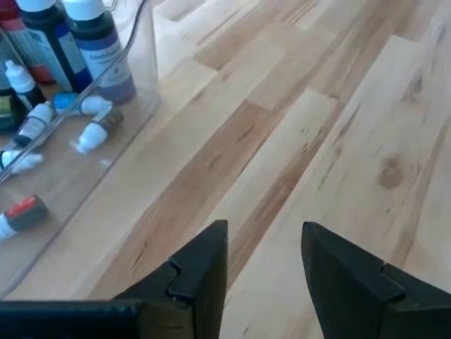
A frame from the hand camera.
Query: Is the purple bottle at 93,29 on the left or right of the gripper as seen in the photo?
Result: left
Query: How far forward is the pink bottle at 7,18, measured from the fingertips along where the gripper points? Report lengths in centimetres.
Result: 18.6 cm
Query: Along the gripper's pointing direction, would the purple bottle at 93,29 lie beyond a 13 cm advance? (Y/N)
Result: Y
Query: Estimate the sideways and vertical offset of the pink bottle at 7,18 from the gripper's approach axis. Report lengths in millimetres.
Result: left by 197 mm and up by 91 mm
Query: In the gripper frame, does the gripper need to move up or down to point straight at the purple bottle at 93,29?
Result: up
